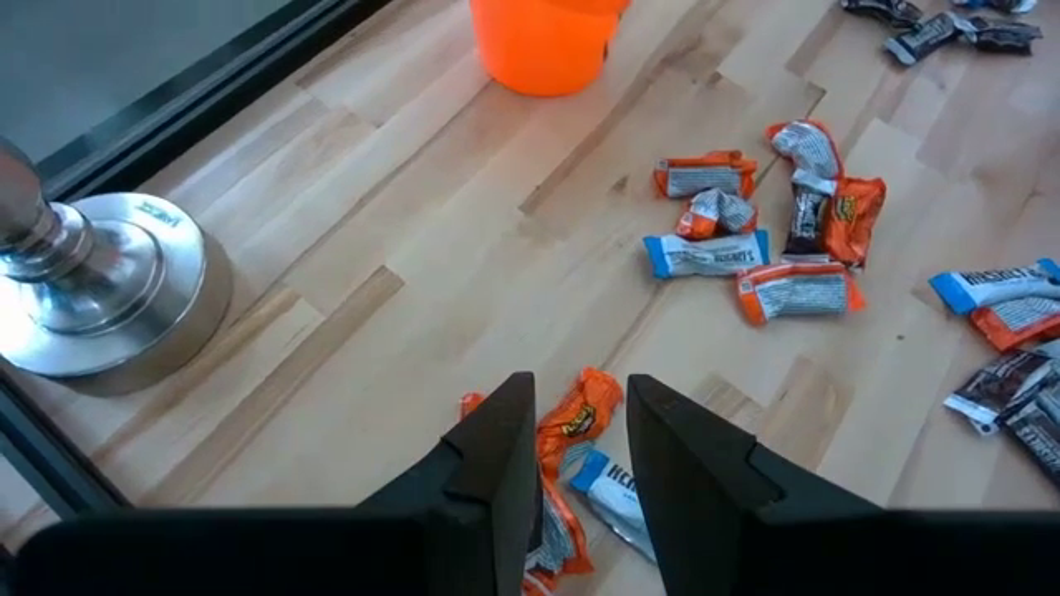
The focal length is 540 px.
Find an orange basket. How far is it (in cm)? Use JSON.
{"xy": [542, 35], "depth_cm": 37.8}
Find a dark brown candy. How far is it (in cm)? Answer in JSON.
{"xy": [936, 32], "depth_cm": 48.1}
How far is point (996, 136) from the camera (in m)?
0.447
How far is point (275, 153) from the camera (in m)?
0.410
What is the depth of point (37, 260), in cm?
27.6
